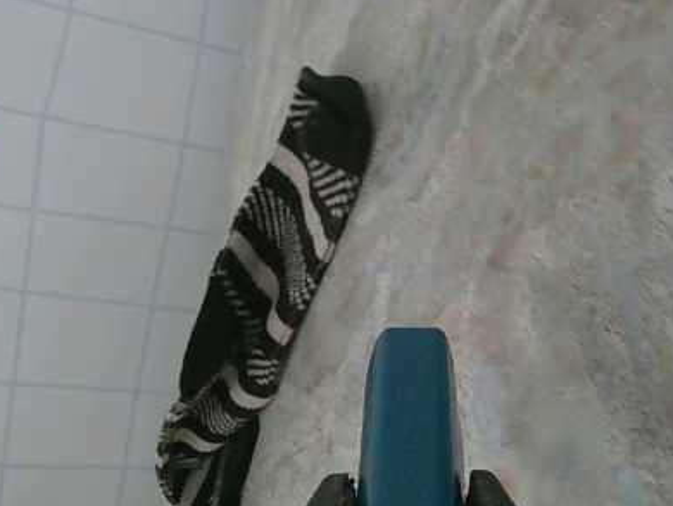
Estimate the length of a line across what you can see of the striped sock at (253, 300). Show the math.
Real size ~ 4.4 cm
Edge pixels: (208, 284), (304, 318)
Apparent size = sqrt((304 - 208)**2 + (318 - 284)**2) = 102 px
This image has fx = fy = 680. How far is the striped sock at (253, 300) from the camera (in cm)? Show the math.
Distance from the camera = focal length * real size / apparent size = 680 * 4.4 / 102 = 29.3 cm
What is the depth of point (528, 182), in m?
0.163
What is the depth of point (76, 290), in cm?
53.3
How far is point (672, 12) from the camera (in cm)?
13.0
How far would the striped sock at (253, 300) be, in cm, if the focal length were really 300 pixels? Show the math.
Distance from the camera = focal length * real size / apparent size = 300 * 4.4 / 102 = 12.9 cm
